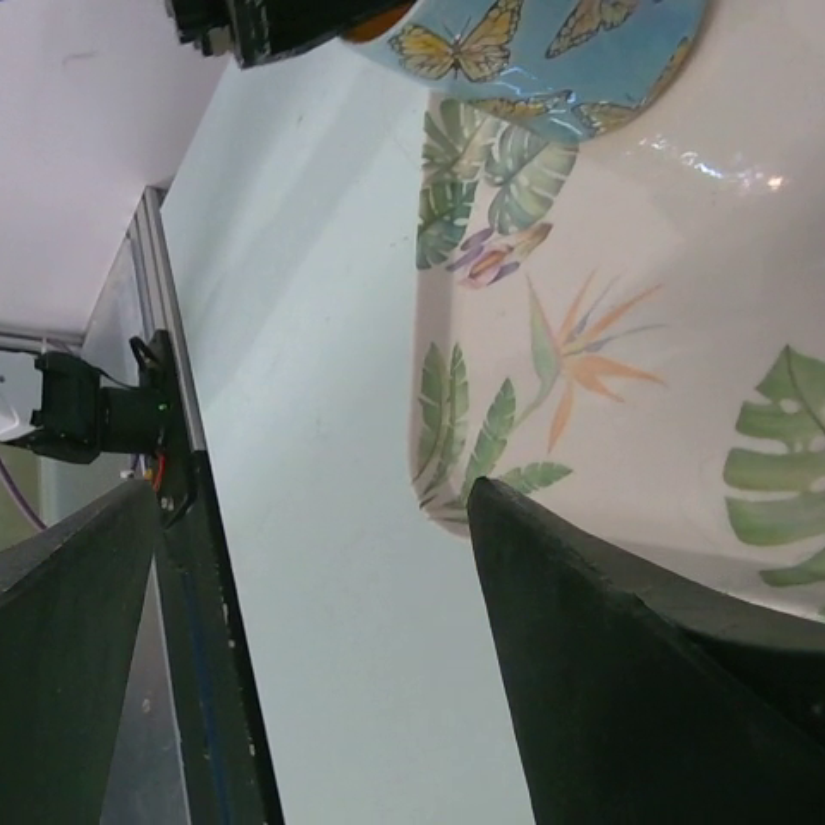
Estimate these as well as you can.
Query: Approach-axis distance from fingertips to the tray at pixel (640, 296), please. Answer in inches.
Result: 4.6 inches.
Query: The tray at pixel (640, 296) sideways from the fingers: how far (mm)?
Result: Roughly 126 millimetres to the right.
